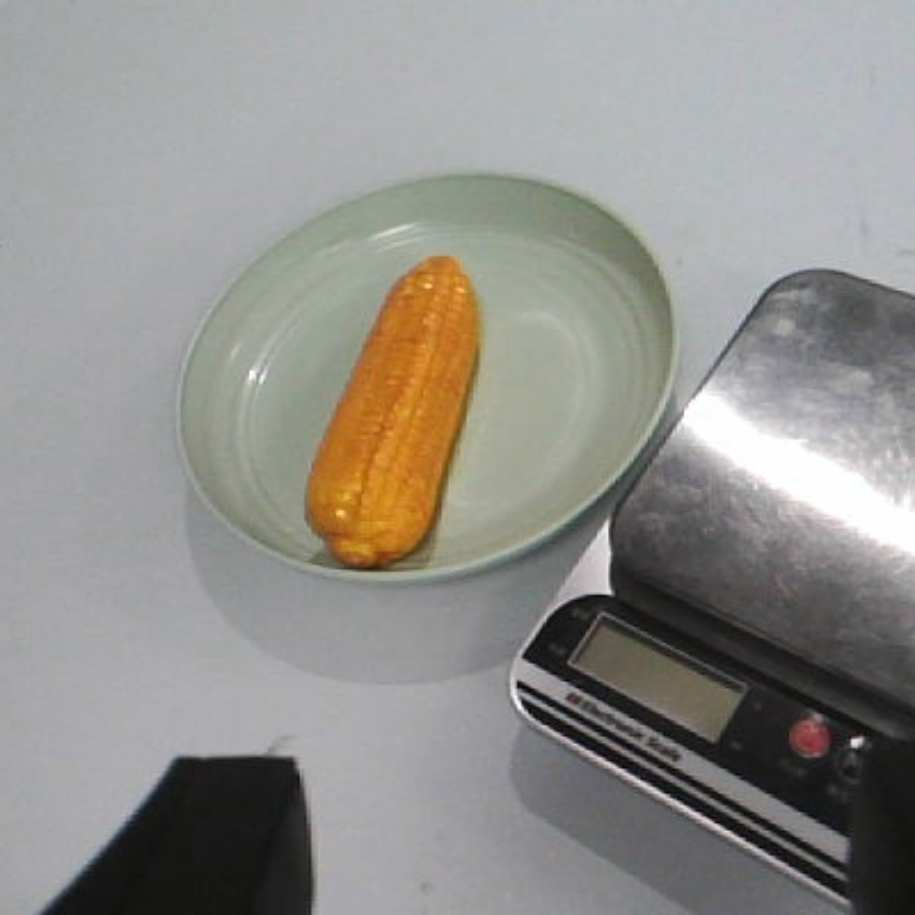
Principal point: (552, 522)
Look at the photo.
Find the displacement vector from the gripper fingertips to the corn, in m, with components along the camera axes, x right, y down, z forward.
(-0.063, -0.052, 0.272)
